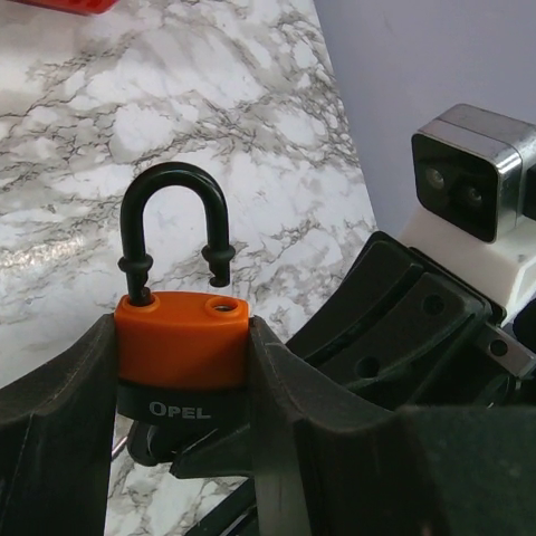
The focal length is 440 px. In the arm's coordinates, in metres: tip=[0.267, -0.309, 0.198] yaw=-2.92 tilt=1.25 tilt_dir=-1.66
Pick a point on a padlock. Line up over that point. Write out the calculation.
Padlock: pixel (181, 335)
Spot straight below the gripper: (185, 328)
Offset right in the image ≈ -0.012 m
Offset up in the image ≈ -0.004 m
Image right, in the arm's axes = (cos(yaw), sin(yaw)) = (cos(-2.92), sin(-2.92)) = (-0.976, -0.220)
Image up, in the arm's axes = (-sin(yaw), cos(yaw)) = (0.220, -0.976)
Move = offset right × image right + offset up × image up = -0.012 × (-0.976, -0.220) + (-0.004) × (0.220, -0.976) = (0.011, 0.007) m
Goal = tip + move = (0.267, -0.309) + (0.011, 0.007) = (0.278, -0.302) m
Distance to move = √(0.011² + 0.007²) = 0.013 m
Lined up already (within 0.02 m)? 0.013 < 0.02, so yes
